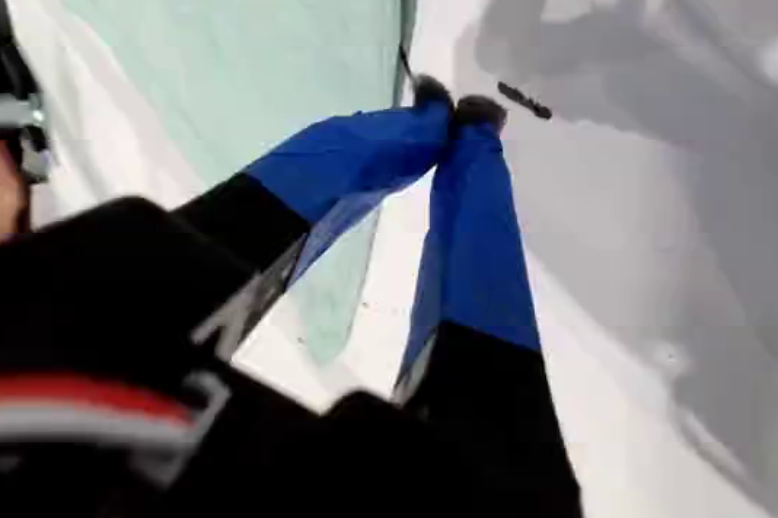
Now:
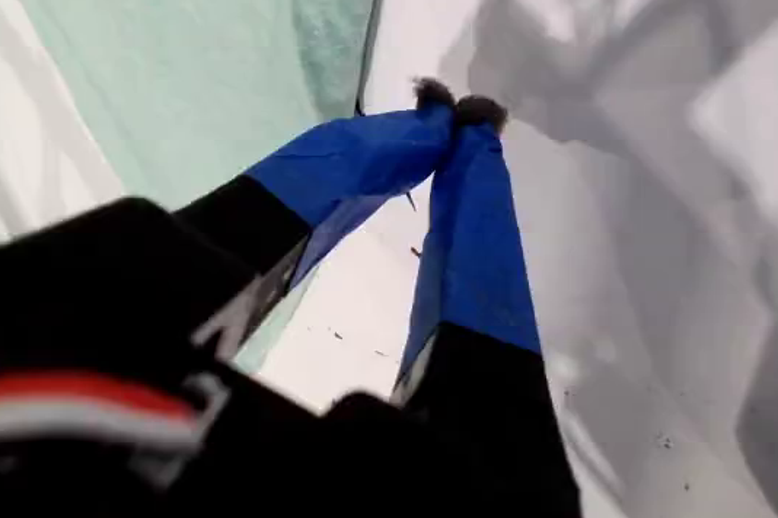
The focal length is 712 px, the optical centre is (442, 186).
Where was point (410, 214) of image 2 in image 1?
hidden
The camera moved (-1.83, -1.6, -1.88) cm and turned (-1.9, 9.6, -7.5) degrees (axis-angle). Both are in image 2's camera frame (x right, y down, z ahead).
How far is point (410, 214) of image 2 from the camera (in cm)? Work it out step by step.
Match in image 1: hidden, so can't triangulate
Depth by eye ~ 21.6 cm
